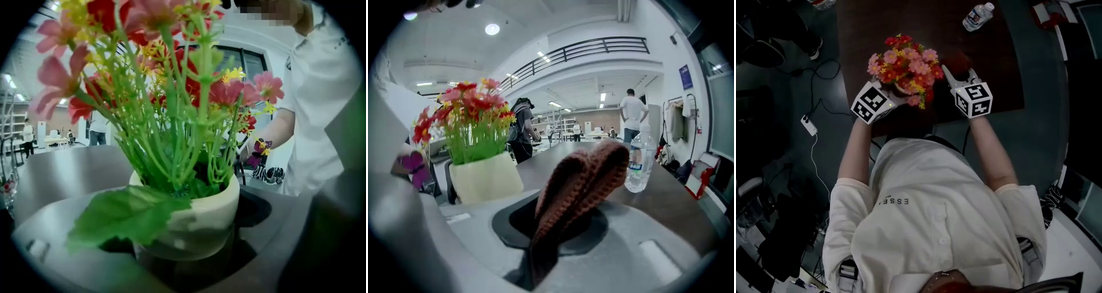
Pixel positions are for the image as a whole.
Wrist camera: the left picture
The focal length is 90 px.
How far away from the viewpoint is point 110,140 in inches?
96.54

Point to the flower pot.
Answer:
(201, 220)
